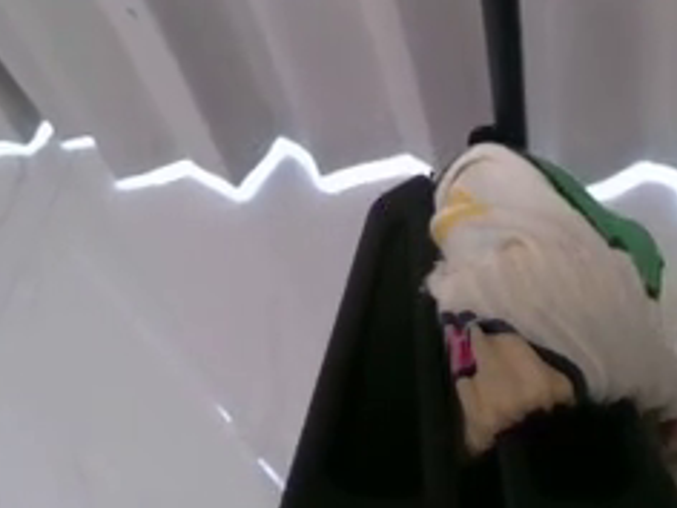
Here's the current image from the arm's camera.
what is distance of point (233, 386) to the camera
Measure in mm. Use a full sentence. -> In camera coordinates, point (233, 386) has a depth of 1375 mm.
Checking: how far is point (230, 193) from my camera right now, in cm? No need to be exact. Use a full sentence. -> In camera coordinates, point (230, 193) has a depth of 157 cm.
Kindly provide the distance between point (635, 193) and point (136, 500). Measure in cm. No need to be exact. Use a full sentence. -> The estimated distance from point (136, 500) to point (635, 193) is 85 cm.
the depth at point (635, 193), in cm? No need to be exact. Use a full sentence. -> From the viewpoint of this photo, point (635, 193) is 141 cm away.
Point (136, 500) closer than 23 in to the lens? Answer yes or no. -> no
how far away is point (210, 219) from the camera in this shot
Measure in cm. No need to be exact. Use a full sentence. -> The z-distance from the camera to point (210, 219) is 155 cm.
